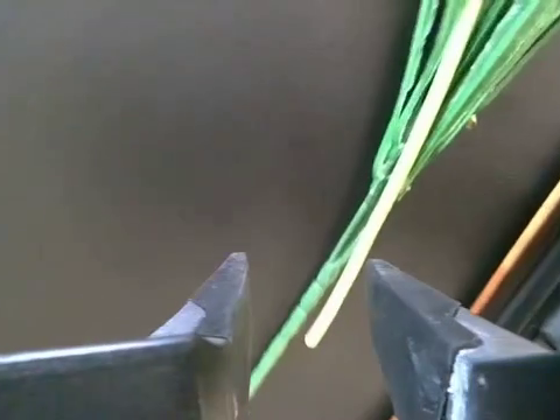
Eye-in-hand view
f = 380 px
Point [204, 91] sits 121 millimetres from the camera.
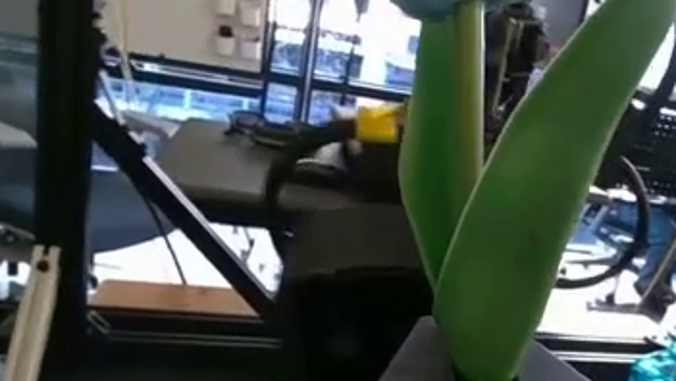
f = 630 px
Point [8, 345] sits 611 millimetres from the camera.
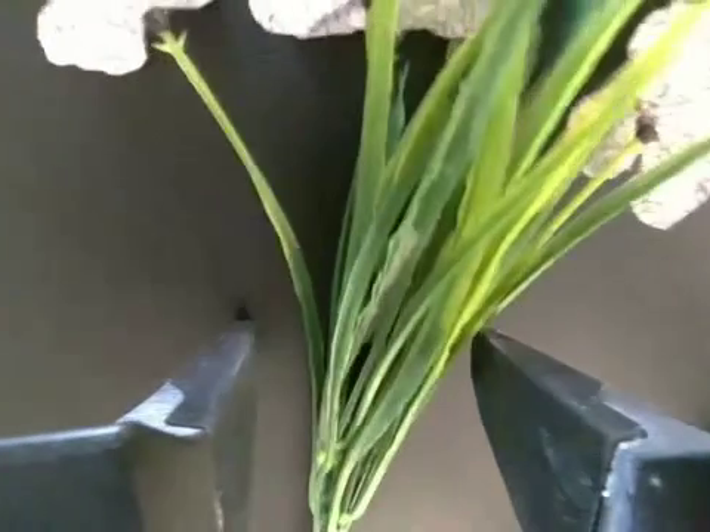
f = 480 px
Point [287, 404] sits 128 millimetres from the camera.
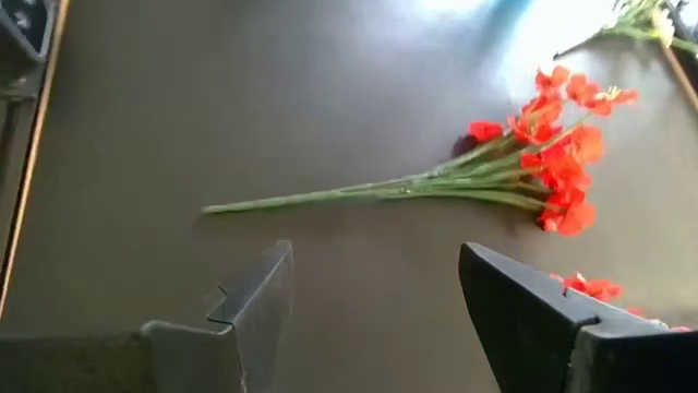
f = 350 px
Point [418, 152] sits 300 millimetres from the camera.
